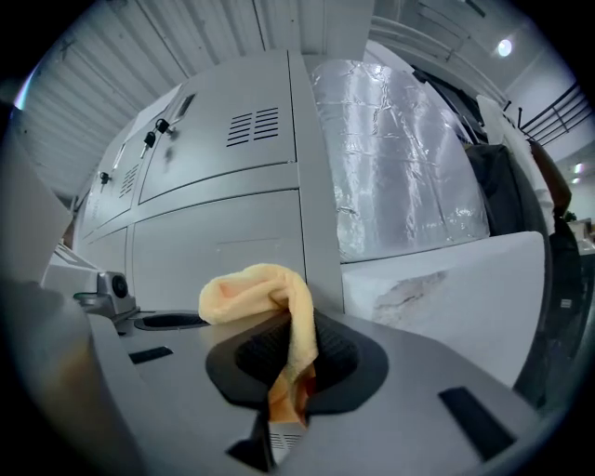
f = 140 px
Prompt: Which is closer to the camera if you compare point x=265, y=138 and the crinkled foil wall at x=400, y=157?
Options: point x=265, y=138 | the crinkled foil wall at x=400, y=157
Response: point x=265, y=138

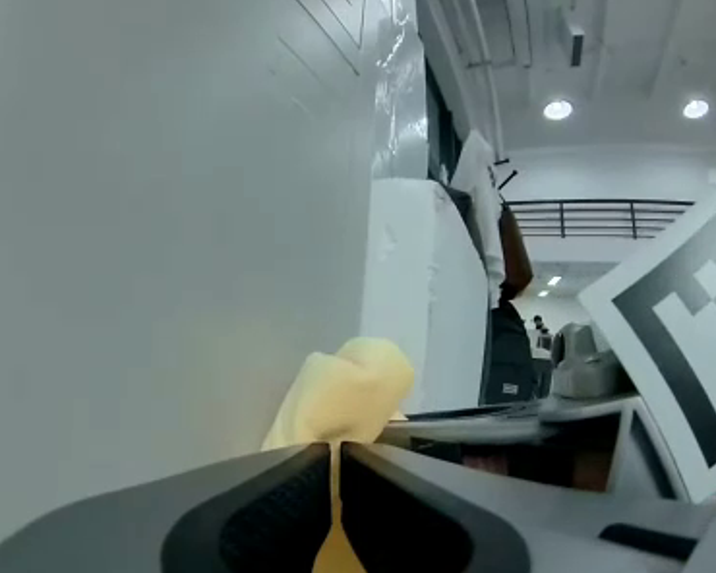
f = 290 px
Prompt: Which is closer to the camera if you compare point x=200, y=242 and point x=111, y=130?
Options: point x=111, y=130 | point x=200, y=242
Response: point x=111, y=130

